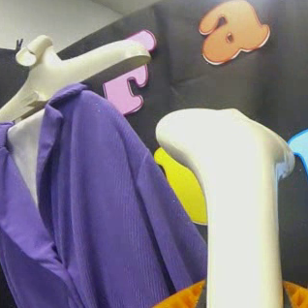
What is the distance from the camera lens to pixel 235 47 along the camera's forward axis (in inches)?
34.35

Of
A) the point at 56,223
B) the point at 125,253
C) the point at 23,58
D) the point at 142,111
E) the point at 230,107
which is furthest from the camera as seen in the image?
the point at 142,111

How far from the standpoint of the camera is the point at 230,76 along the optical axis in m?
0.87

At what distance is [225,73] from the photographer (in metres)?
0.88

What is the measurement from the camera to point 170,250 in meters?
0.34

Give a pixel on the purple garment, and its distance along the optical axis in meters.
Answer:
(97,221), 0.368 meters

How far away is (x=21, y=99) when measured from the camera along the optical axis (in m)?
0.51

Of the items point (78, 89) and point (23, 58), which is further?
point (23, 58)

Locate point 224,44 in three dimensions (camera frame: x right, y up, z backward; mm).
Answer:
(198, 384, -894)

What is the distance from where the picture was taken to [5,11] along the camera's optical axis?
170.4cm

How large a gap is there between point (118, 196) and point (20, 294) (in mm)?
317

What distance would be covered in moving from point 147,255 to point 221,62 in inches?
28.96

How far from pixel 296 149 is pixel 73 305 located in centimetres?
66.1

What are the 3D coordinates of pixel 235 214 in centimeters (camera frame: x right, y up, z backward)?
(3.3, -2.9, -12.7)

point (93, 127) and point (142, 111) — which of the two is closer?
point (93, 127)

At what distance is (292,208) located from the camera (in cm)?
74.6

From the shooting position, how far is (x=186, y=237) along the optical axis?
35.2cm

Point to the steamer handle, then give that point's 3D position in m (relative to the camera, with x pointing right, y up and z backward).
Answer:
(238, 268), at (0.030, -0.051, -0.112)

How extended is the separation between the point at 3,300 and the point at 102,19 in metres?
2.60
